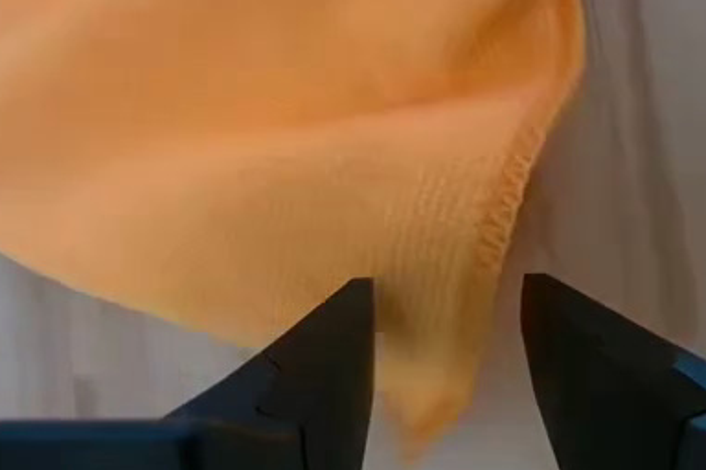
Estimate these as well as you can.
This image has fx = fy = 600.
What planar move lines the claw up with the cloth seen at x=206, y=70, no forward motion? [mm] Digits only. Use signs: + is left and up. +53, +36
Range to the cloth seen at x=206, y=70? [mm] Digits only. 140
